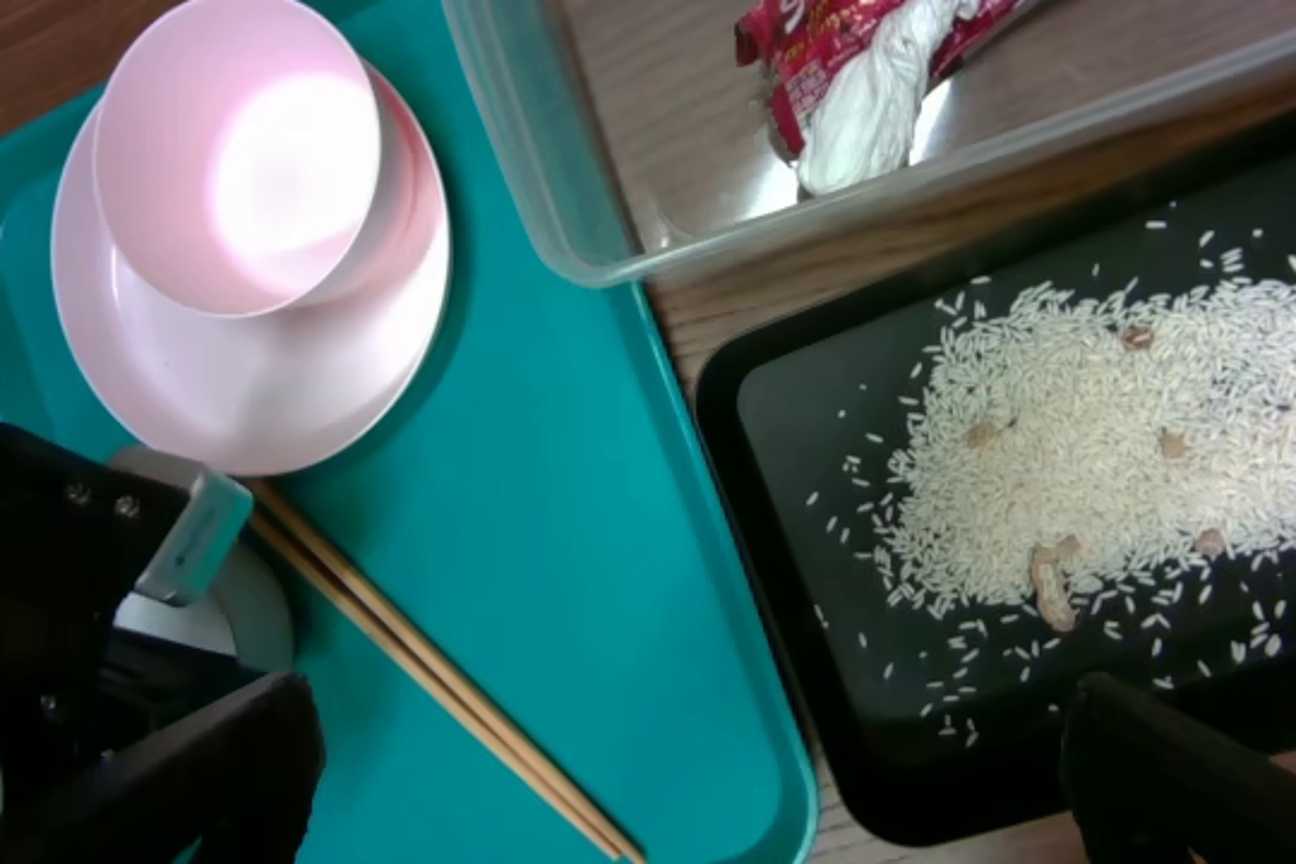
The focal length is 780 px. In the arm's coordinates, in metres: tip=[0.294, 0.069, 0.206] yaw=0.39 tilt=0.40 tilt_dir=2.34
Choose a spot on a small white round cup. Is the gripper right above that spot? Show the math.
Small white round cup: at (250, 159)
Where the gripper would land: (775, 488)
Error right in the picture ≈ -0.227 m
Error up in the picture ≈ 0.136 m
Picture right, in the arm's axes = (cos(yaw), sin(yaw)) = (cos(0.39), sin(0.39)) = (0.925, 0.380)
Picture up, in the arm's axes = (-sin(yaw), cos(yaw)) = (-0.380, 0.925)
Move = error right * picture right + error up * picture up = -0.227 * (0.925, 0.380) + 0.136 * (-0.380, 0.925) = (-0.262, 0.040) m
Target = tip + move = (0.294, 0.069) + (-0.262, 0.040) = (0.032, 0.109) m
Length of the move = sqrt((-0.262)^2 + 0.040^2) = 0.265 m
Lined up (within 0.02 m)? 0.265 >= 0.02, so no
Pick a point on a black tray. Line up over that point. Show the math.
Black tray: at (932, 790)
Where the gripper would land: (775, 488)
Error right in the picture ≈ 0.061 m
Error up in the picture ≈ -0.112 m
Picture right, in the arm's axes = (cos(yaw), sin(yaw)) = (cos(0.39), sin(0.39)) = (0.925, 0.380)
Picture up, in the arm's axes = (-sin(yaw), cos(yaw)) = (-0.380, 0.925)
Move = error right * picture right + error up * picture up = 0.061 * (0.925, 0.380) + (-0.112) * (-0.380, 0.925) = (0.099, -0.080) m
Target = tip + move = (0.294, 0.069) + (0.099, -0.080) = (0.393, -0.011) m
Length of the move = sqrt(0.099^2 + (-0.080)^2) = 0.127 m
Already lined up (within 0.02 m)? 0.127 >= 0.02, so no
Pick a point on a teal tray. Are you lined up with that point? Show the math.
Teal tray: at (517, 502)
Where the gripper would land: (775, 488)
Error right in the picture ≈ -0.107 m
Error up in the picture ≈ -0.010 m
Picture right, in the arm's axes = (cos(yaw), sin(yaw)) = (cos(0.39), sin(0.39)) = (0.925, 0.380)
Picture up, in the arm's axes = (-sin(yaw), cos(yaw)) = (-0.380, 0.925)
Move = error right * picture right + error up * picture up = -0.107 * (0.925, 0.380) + (-0.010) * (-0.380, 0.925) = (-0.095, -0.050) m
Target = tip + move = (0.294, 0.069) + (-0.095, -0.050) = (0.199, 0.019) m
Length of the move = sqrt((-0.095)^2 + (-0.050)^2) = 0.107 m
Lined up (within 0.02 m)? 0.107 >= 0.02, so no
